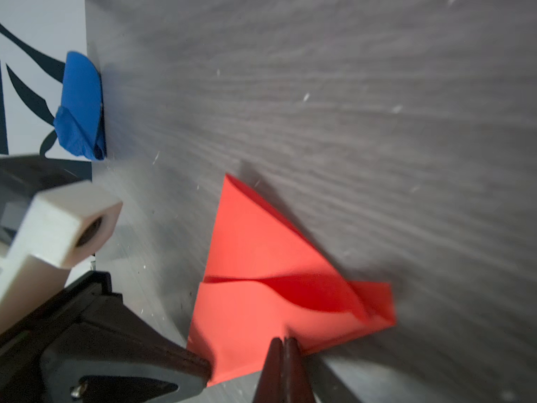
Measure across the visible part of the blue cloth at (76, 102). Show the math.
Real size: about 15.2 cm
Edges: (73, 51), (81, 155)
Size in pixels = sqrt((81 - 73)^2 + (155 - 51)^2) = 104 px
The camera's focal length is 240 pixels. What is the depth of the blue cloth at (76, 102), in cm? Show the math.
Distance from the camera = focal length * real size / size in pixels = 240 * 15.2 / 104 = 35.1 cm
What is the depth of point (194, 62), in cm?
14.1
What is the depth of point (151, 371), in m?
0.129
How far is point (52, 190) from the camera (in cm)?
10.4
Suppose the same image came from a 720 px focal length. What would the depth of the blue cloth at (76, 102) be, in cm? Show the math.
Distance from the camera = focal length * real size / size in pixels = 720 * 15.2 / 104 = 105.2 cm
